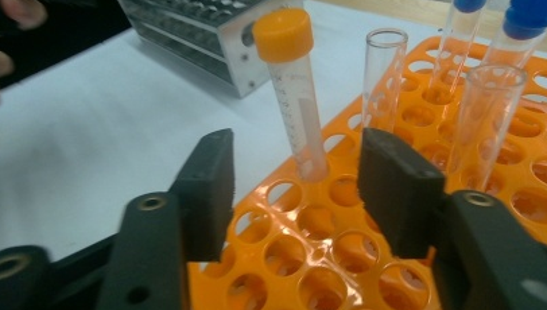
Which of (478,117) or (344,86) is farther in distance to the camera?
(344,86)

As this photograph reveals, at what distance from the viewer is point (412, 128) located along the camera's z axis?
0.165m

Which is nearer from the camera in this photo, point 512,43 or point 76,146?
point 512,43

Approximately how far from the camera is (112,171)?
261mm

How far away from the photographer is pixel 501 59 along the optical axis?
112mm

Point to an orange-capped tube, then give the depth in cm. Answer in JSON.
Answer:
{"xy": [294, 88], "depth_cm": 11.4}

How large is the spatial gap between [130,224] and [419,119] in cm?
16.5

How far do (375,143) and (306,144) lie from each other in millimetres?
52

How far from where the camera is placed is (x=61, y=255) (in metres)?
0.213

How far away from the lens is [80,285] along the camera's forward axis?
0.063 meters

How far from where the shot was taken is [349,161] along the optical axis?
15.9 cm

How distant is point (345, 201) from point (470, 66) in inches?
5.27

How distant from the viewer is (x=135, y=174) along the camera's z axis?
9.97 inches

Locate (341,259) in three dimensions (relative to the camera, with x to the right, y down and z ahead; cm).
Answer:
(3.0, 4.6, 12.8)

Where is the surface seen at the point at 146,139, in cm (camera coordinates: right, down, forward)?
(-12.2, -1.5, 28.1)

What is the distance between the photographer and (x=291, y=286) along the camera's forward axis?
12.3cm

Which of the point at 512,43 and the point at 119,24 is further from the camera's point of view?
the point at 119,24

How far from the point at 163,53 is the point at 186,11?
13.0 cm
